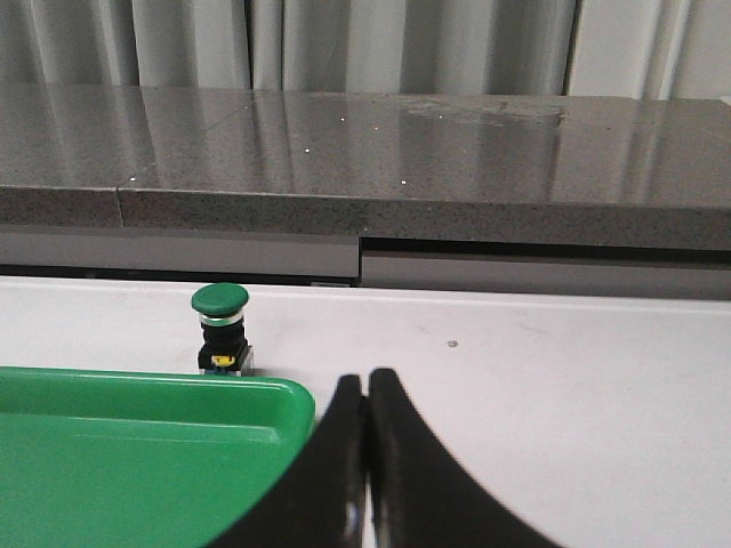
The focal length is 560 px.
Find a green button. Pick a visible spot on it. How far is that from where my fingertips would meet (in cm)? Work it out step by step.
Where the fingertips would meet: at (376, 415), depth ≈ 11.7 cm
Green button: at (217, 299), depth ≈ 38.0 cm
Forward = object depth - fingertip depth = 38.0 - 11.7 = 26.3 cm
Right of the fingertips ≈ -10.1 cm
Down from the fingertips ≈ -0.6 cm
Straight-line distance = √(forward² + right² + down²) = √(26.3² + (-10.1)² + (-0.6)²) = 28.2 cm
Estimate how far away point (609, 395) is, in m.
0.413
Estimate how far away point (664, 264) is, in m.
0.532
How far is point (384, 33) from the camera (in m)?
0.917
